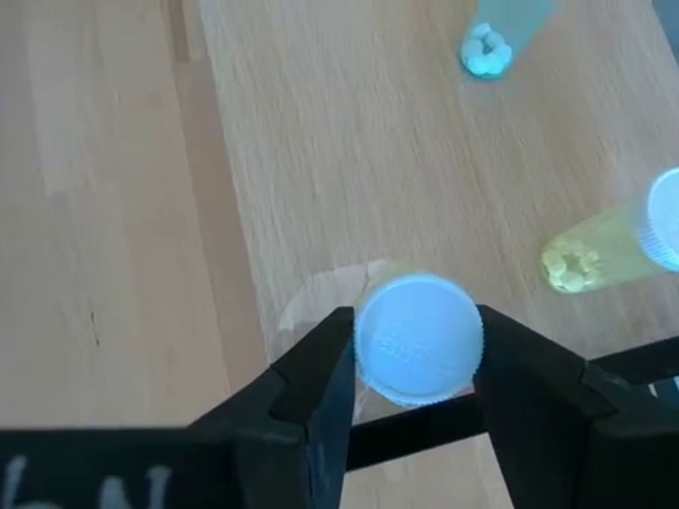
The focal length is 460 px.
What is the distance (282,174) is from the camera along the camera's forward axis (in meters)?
0.170

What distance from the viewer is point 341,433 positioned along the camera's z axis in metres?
0.086

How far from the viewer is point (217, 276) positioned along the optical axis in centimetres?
30.8

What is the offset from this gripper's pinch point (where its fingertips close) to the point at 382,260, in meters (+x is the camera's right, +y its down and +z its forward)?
(-0.002, -0.015, 0.056)

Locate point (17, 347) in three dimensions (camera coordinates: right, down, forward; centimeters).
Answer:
(-19.8, 5.7, 29.2)

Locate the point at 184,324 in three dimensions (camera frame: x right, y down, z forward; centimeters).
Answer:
(-9.9, 4.5, 30.0)

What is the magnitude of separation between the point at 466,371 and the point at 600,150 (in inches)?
5.40

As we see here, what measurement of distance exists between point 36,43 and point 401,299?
0.377m

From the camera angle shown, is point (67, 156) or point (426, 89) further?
point (67, 156)

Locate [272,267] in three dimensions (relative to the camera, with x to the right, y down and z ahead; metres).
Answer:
(-0.023, 0.005, 0.162)

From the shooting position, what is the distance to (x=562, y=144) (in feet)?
0.583

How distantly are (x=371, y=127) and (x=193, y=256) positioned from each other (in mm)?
180

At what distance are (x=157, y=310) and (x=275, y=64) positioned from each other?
0.188 m

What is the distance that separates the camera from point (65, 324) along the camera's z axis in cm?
29.7

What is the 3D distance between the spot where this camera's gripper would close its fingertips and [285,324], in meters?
0.061

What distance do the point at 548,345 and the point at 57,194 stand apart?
13.01 inches

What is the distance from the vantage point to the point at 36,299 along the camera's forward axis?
299 millimetres

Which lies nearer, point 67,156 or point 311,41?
point 311,41

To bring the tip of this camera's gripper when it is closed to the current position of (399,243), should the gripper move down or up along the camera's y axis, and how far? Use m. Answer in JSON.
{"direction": "up", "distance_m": 0.022}

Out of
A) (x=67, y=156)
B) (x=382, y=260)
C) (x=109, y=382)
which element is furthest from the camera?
(x=67, y=156)

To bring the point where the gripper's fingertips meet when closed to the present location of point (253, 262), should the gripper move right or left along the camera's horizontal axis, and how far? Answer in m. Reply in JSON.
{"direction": "left", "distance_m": 0.047}

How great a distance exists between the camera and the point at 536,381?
7.0 cm

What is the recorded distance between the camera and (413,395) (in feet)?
0.285

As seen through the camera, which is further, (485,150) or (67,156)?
(67,156)

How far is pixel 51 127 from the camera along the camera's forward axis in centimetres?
32.6

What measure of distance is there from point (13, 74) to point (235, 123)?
0.857 feet

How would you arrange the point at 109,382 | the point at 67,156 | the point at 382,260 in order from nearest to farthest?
the point at 382,260, the point at 109,382, the point at 67,156
